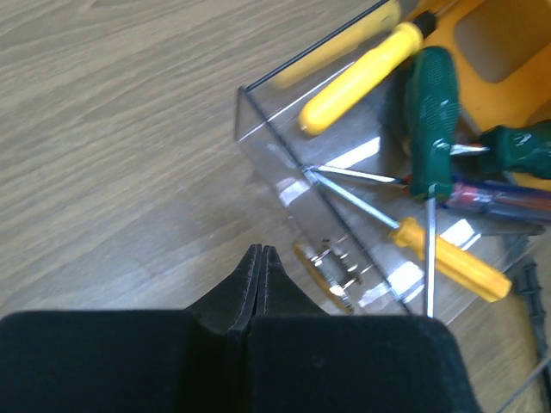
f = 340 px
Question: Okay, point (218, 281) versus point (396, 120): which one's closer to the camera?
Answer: point (396, 120)

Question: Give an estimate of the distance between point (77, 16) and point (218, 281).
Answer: ~22.0 centimetres

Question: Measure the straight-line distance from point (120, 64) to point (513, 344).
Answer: ~38.9 centimetres

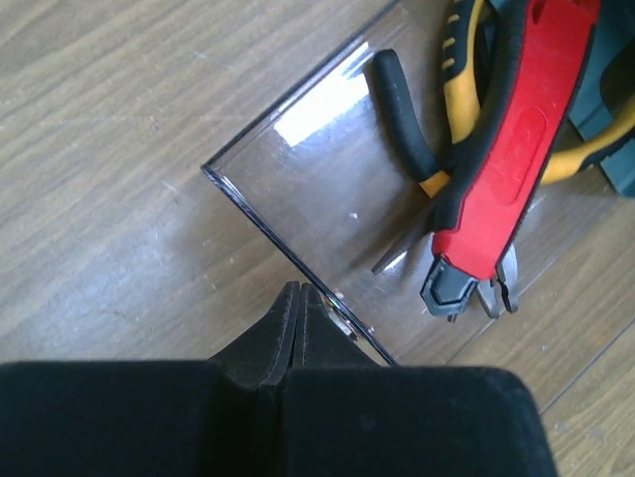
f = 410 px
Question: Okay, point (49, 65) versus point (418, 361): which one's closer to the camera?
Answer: point (49, 65)

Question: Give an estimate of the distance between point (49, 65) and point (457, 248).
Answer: ~17.8 centimetres

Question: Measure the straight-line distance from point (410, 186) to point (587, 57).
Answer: ~9.1 centimetres

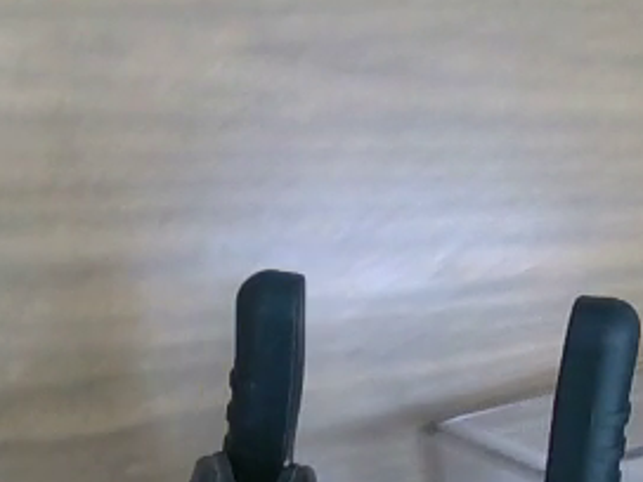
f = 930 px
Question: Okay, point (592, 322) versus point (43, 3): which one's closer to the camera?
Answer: point (592, 322)

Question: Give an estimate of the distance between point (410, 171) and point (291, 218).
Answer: ~3.2 centimetres

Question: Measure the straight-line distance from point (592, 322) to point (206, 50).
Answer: ~11.4 centimetres

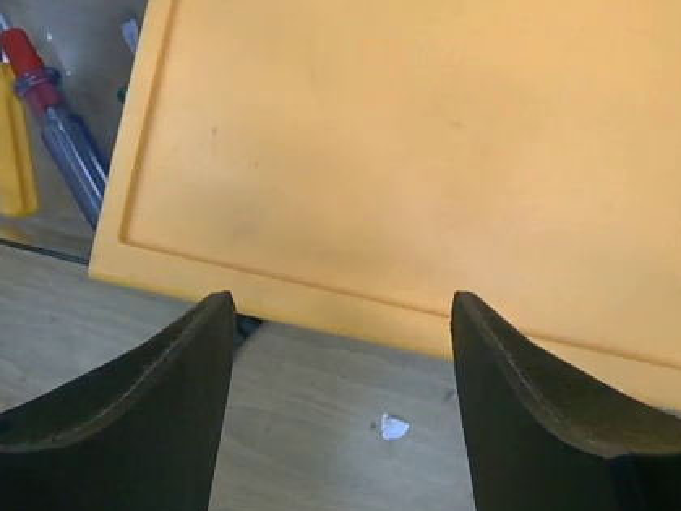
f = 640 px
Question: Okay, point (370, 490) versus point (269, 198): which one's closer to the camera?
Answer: point (269, 198)

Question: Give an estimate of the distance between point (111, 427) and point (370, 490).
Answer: ~32.0 centimetres

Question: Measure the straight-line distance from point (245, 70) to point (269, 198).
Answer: ~4.5 centimetres

